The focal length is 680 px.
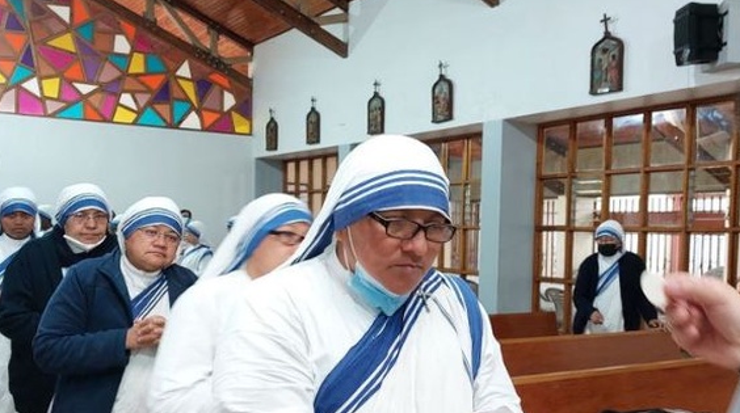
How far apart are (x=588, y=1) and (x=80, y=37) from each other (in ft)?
26.2

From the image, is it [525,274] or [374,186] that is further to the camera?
[525,274]

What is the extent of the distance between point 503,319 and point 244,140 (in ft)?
24.9

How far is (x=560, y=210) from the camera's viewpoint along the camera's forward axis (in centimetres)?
626

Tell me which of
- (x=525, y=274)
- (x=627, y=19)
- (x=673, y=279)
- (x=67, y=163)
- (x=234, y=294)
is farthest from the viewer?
(x=67, y=163)

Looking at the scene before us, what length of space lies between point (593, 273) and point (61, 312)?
12.9ft

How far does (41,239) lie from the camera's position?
3282mm

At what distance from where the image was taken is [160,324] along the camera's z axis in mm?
2348

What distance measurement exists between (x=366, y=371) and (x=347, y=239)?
0.28m

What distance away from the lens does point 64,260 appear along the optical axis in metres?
3.25

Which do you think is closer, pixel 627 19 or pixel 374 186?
pixel 374 186

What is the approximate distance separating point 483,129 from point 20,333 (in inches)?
183

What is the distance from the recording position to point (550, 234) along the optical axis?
6436mm

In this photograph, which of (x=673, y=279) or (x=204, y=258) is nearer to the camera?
(x=673, y=279)

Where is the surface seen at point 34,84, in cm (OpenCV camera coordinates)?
(-486, -179, 1027)

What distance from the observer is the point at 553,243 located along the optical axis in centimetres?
642

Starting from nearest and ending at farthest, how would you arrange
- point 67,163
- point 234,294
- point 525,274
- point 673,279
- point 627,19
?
point 673,279 → point 234,294 → point 627,19 → point 525,274 → point 67,163

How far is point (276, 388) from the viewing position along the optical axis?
1.24 meters

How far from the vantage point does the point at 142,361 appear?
8.07ft

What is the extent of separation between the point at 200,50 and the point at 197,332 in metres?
9.44

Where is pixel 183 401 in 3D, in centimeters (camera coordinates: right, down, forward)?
(-51, 54, 194)

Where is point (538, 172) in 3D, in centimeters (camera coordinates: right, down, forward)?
(166, -33, 650)

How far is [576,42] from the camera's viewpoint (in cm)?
552
